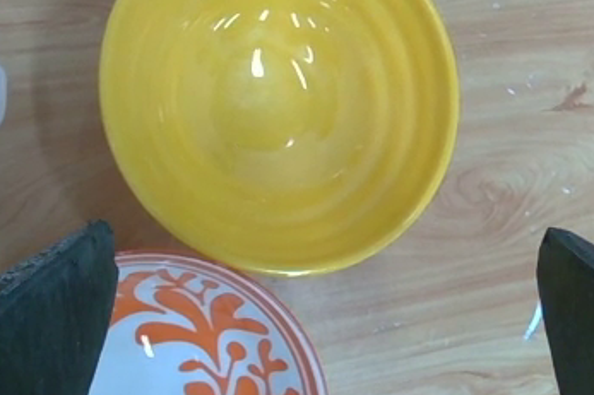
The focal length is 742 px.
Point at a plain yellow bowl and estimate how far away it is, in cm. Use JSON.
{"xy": [280, 82], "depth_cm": 27.9}
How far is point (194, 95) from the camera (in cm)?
26.2
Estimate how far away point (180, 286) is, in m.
0.237
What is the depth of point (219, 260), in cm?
23.2
